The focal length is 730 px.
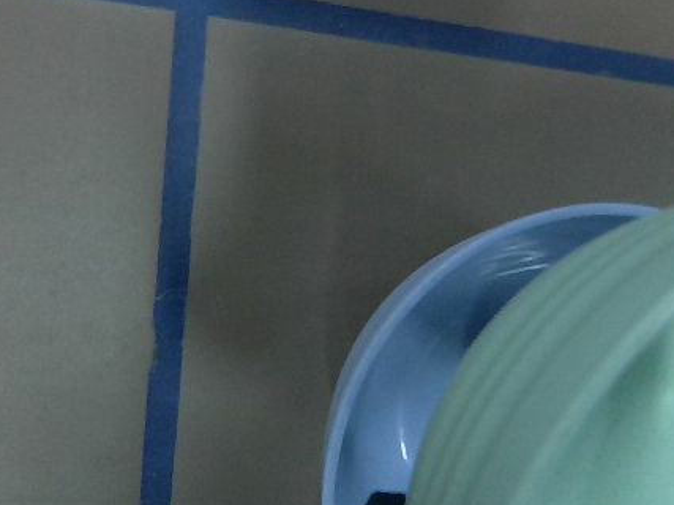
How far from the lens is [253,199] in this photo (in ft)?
0.782

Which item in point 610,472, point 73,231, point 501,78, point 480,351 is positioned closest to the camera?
point 480,351

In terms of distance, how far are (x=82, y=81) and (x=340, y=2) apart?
8.4 centimetres

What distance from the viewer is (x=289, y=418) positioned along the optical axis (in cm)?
24.8

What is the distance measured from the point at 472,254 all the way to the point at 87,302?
0.398ft

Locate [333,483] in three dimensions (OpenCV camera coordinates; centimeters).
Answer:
(-0.1, 5.7, 18.0)

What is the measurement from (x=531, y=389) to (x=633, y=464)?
0.229 ft

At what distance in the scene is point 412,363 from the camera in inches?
9.21

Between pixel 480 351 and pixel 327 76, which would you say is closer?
pixel 480 351

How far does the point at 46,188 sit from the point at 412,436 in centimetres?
14.0

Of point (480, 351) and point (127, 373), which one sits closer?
point (480, 351)

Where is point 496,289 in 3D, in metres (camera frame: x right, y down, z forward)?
(0.051, 0.012, 0.234)

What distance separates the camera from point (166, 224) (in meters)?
0.234

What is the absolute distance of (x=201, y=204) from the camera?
0.236 metres

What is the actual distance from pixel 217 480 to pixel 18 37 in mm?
153

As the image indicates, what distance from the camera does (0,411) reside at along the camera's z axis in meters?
0.230

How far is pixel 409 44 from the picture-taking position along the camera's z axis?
244 millimetres

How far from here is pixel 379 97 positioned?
244 millimetres

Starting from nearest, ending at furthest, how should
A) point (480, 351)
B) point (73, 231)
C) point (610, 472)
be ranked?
point (480, 351), point (610, 472), point (73, 231)

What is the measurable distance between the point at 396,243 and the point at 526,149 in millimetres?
57

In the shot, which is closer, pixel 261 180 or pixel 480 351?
pixel 480 351

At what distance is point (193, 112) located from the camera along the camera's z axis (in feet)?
0.763

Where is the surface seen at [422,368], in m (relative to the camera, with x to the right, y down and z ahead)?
(0.028, 0.038, 0.237)
